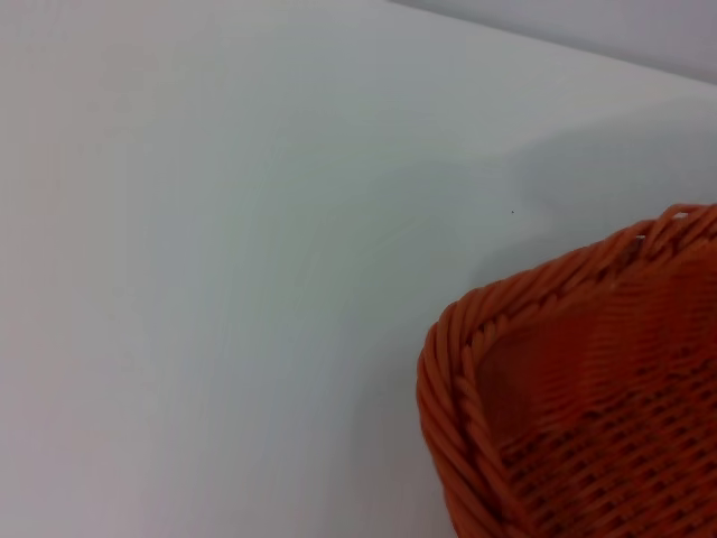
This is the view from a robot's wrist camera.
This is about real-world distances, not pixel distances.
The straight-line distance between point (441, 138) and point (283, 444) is 7 inches.
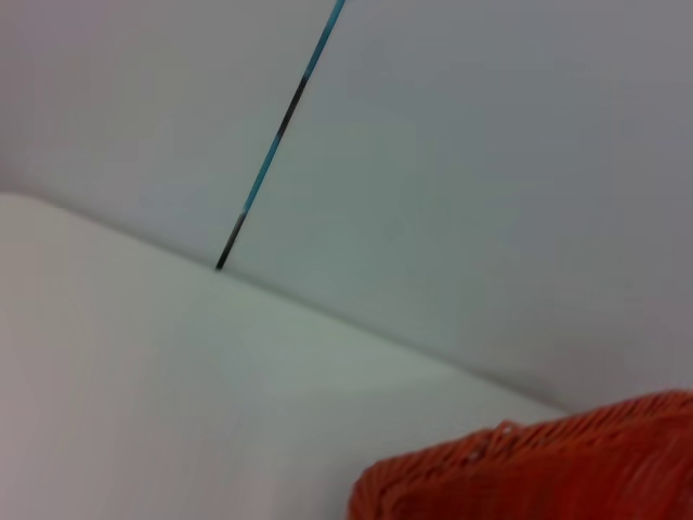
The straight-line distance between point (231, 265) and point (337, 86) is 5 inches.
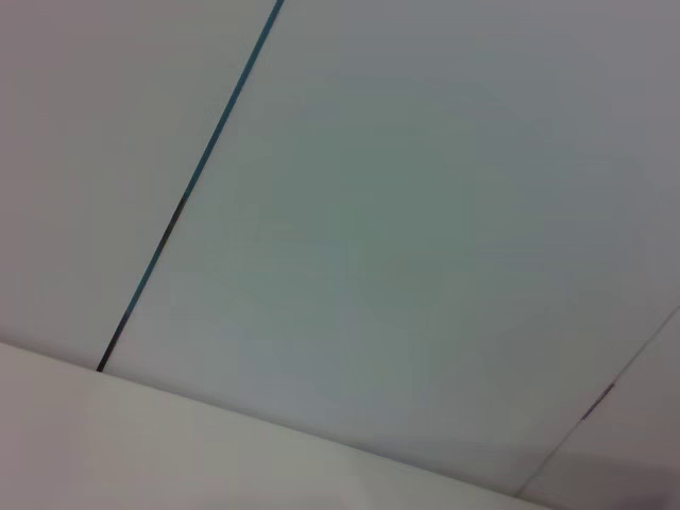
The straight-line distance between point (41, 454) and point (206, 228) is 7 inches.
